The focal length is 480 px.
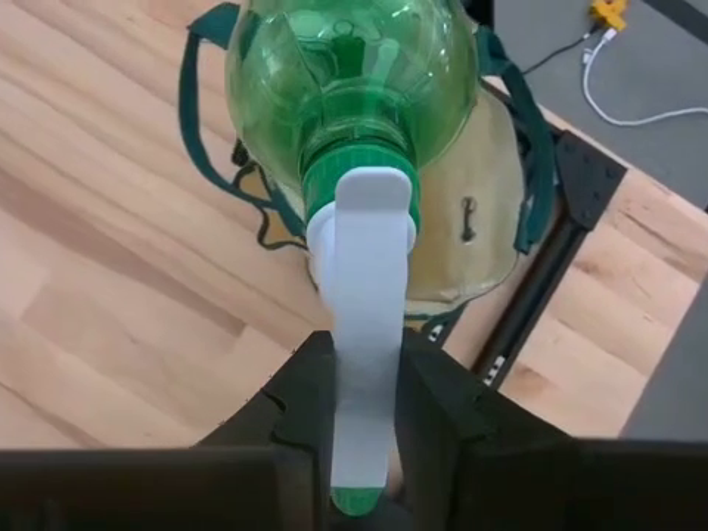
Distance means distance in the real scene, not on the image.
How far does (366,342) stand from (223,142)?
1.064 ft

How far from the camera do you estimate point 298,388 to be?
0.074 m

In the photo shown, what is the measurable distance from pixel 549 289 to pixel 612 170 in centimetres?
10.6

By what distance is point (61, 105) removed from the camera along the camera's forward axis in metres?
0.364

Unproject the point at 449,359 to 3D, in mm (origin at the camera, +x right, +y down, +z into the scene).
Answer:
(17, 17, 90)

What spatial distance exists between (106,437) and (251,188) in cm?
22.9

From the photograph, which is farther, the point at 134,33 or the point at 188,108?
the point at 134,33

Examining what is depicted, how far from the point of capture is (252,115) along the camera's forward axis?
0.151 m

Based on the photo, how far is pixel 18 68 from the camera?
362 millimetres

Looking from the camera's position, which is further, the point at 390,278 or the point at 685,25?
the point at 685,25

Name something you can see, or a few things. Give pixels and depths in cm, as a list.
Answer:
- green bottle (348,74): 13.4 cm

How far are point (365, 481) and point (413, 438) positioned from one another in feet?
0.115

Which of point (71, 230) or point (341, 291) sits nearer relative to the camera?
point (341, 291)

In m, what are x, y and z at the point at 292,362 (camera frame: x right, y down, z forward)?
(-0.011, 0.017, 0.084)

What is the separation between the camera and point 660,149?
1.344 meters

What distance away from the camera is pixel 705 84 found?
4.529ft

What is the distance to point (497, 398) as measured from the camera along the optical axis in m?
0.074

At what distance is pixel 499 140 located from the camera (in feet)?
0.879
